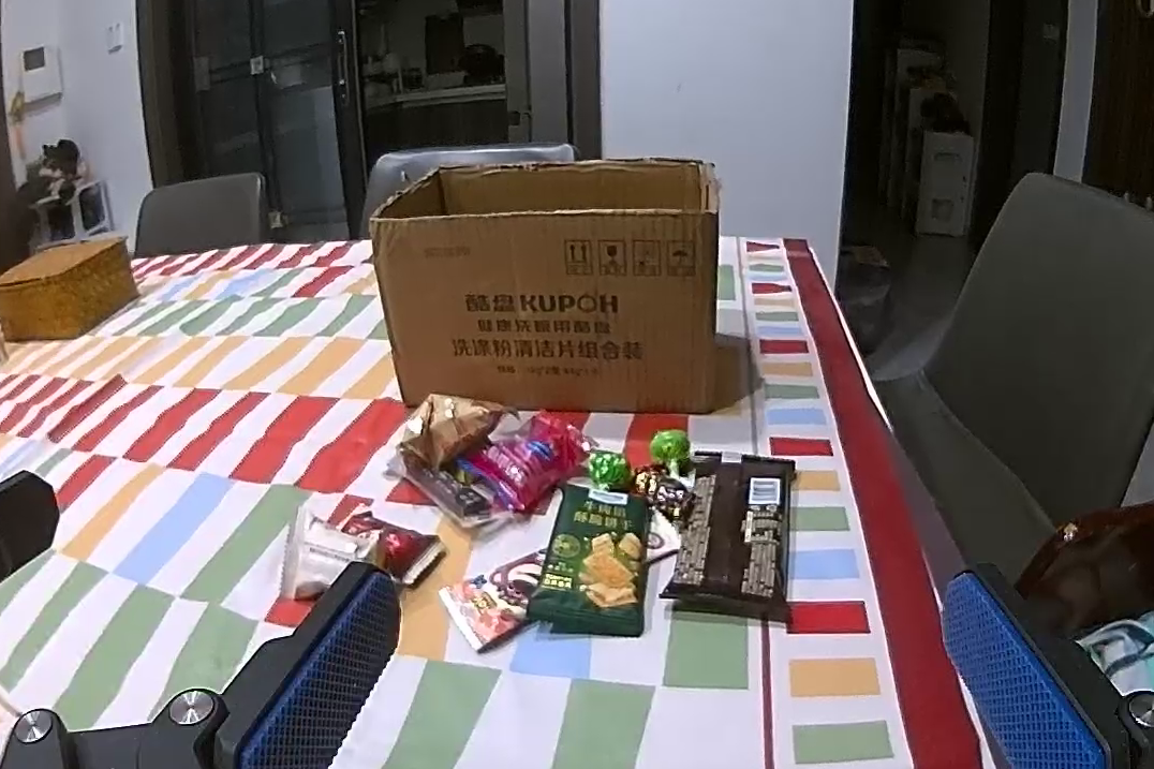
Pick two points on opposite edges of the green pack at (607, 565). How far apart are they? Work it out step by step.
Real span ≈ 4.9 cm
Endpoints: (546, 552), (643, 573)
Apparent span = √((643 − 546)² + (573 − 552)²) = 99 px
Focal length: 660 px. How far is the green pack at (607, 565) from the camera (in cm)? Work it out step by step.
Depth = focal length × real span ÷ apparent span = 660 × 4.9 ÷ 99 = 32.7 cm
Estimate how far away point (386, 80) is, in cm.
357.0
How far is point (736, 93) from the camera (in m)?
1.465
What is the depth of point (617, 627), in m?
0.291
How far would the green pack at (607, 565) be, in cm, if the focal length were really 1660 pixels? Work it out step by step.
Depth = focal length × real span ÷ apparent span = 1660 × 4.9 ÷ 99 = 82.2 cm
